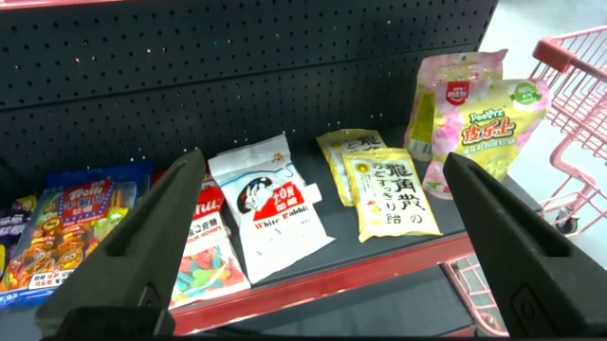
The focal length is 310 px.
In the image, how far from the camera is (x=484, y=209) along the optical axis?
0.334 feet

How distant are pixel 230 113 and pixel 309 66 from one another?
0.541ft

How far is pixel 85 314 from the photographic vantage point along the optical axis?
62mm

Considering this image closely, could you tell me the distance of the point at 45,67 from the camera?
1.438 feet

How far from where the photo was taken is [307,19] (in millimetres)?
498

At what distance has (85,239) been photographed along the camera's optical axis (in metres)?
0.455

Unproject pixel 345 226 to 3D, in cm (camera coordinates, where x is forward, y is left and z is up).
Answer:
(50.8, -6.7, -8.2)

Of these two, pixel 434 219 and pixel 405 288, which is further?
pixel 405 288

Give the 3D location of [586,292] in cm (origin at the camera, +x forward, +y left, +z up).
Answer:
(7.0, -6.3, -2.6)

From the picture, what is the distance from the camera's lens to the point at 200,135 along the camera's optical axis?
1.908 feet

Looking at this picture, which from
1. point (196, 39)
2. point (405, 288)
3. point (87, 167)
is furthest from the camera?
point (405, 288)

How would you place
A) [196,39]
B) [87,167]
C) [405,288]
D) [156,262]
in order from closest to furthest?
[156,262], [196,39], [87,167], [405,288]

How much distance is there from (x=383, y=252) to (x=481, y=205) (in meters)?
0.396

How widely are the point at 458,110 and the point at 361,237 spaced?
242 mm

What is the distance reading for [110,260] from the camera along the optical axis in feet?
0.246

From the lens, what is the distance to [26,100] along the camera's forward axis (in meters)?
0.459

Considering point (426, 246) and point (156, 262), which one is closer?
point (156, 262)

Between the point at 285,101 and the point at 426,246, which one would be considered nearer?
the point at 426,246

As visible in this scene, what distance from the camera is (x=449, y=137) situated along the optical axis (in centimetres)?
48.1

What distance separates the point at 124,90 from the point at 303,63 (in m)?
0.296

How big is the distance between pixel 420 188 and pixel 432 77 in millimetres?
186

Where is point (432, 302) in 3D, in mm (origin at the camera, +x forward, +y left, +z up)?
(825, -339, -335)

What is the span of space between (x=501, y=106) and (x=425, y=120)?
11.7cm
